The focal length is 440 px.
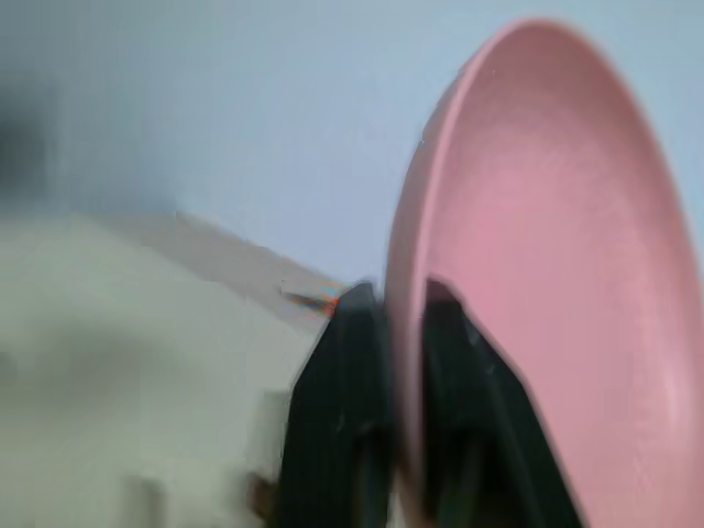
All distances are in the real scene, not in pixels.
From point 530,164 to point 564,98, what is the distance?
2.4cm

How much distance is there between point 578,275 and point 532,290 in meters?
0.035

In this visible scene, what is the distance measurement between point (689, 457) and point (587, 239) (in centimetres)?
9.8

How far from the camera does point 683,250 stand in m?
0.188

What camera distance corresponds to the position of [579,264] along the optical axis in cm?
16.8

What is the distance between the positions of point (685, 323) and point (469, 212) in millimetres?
141

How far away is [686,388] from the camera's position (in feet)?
0.611

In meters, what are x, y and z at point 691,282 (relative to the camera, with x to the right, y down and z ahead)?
(0.153, 0.008, 0.189)

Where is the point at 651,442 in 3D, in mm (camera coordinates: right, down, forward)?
(124, 73, 174)

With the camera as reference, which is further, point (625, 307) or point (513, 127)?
point (625, 307)

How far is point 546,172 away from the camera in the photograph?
152mm

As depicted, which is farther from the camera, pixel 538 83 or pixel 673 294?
pixel 673 294

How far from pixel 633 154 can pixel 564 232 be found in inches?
1.90

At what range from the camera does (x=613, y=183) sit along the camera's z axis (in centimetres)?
17.7

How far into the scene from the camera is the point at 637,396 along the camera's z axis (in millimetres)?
180

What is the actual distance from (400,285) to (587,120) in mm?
125

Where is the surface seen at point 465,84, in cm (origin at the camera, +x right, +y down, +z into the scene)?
(2.4, -3.7, 8.8)

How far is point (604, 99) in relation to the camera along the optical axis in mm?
151

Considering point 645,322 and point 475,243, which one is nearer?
point 475,243

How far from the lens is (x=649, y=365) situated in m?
0.188

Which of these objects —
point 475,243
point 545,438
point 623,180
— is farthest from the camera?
point 623,180

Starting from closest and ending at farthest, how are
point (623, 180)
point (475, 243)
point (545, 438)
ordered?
point (545, 438) < point (475, 243) < point (623, 180)

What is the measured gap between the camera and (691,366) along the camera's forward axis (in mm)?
188
